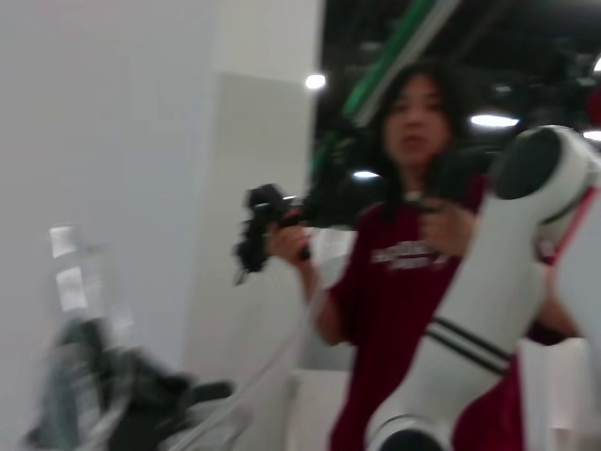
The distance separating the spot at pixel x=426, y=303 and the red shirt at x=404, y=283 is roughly 0.07 meters.
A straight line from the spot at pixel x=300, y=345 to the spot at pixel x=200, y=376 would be 0.40 meters long.
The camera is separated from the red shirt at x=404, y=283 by 1.18 meters.
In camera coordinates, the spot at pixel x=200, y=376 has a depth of 1.86 meters.
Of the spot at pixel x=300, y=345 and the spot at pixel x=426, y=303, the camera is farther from the spot at pixel x=300, y=345.
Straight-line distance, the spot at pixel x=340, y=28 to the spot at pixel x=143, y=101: 5.59 meters.
